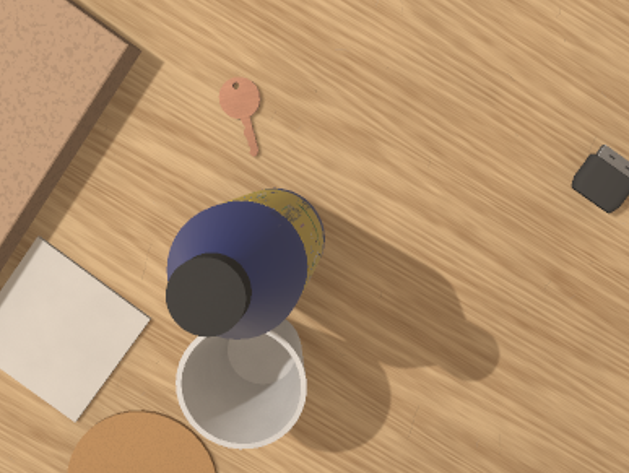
(1) What's the camera's distance to the bottle near (x=257, y=249), in centimeters? Leave out the unit.
Solution: 31.9
(2) Please report the distance between the lens and the plug near (x=605, y=179). Use centimeters. Leave out the unit.
Solution: 44.6
(3) Work out how far the cup near (x=242, y=387) is from the key near (x=241, y=106). Use centimeters. Leave out the unit.
Solution: 17.0
(4) I'd like the distance from the camera to the tile near (x=57, y=329). Use centimeters. Leave out the unit.
Solution: 49.3
